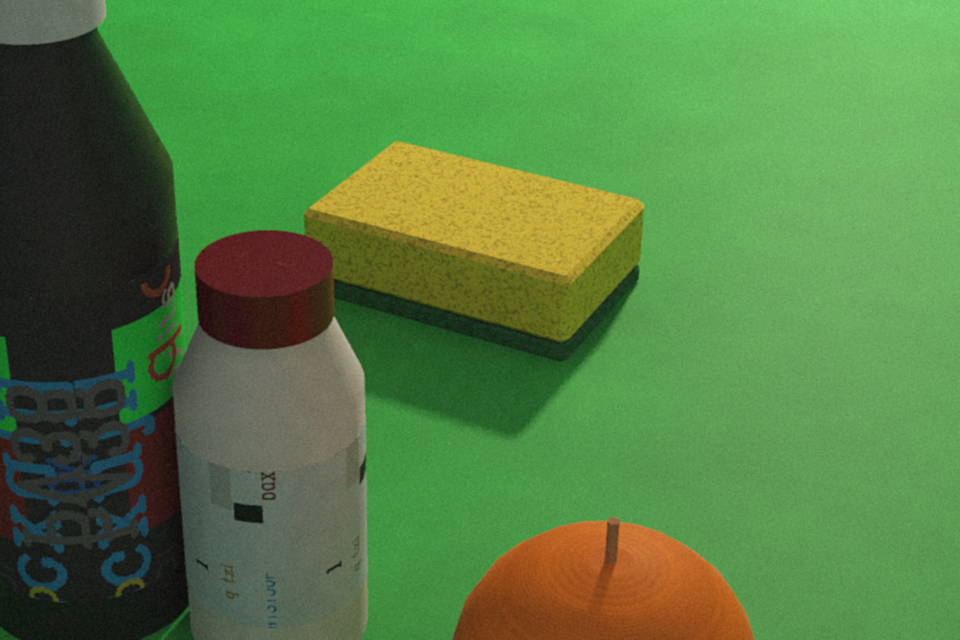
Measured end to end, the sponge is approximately 105mm.
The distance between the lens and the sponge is 560mm.
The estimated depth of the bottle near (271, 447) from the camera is 406mm.
